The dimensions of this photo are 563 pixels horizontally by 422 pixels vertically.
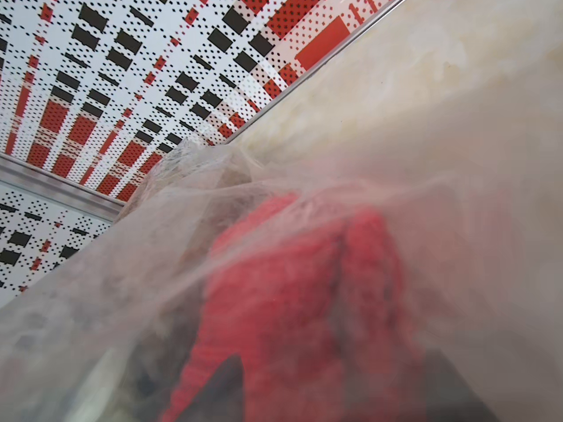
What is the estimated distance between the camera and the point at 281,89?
0.377 metres

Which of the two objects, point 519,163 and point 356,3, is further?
point 356,3

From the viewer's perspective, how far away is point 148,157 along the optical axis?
1.786 ft

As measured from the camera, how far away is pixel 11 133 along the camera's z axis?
0.542m

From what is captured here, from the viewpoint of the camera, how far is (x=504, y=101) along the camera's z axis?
12.5 cm

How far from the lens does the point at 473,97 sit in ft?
0.458

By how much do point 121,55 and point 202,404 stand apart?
0.371m

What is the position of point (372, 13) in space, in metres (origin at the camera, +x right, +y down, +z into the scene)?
(0.094, -0.188, 0.292)

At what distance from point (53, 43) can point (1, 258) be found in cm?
35.9

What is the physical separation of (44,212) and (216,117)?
0.392 meters

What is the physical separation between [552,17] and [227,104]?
0.365 m

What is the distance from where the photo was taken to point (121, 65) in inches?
15.87

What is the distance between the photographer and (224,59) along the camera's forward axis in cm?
37.3

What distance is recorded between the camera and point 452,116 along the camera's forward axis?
14.5cm

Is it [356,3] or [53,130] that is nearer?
[356,3]

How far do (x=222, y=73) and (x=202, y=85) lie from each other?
3.5cm

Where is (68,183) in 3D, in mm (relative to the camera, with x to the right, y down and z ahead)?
(-394, -49, 636)

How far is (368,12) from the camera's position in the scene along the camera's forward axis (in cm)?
29.3

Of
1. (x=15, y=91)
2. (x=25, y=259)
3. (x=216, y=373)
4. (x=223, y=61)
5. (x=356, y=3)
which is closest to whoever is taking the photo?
(x=216, y=373)

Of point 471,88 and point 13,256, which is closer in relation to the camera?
point 471,88

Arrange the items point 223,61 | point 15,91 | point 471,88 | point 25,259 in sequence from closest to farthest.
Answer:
point 471,88 → point 223,61 → point 15,91 → point 25,259

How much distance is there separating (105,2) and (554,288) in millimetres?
433

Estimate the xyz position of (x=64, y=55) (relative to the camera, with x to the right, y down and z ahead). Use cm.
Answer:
(-25.6, -17.5, 40.4)
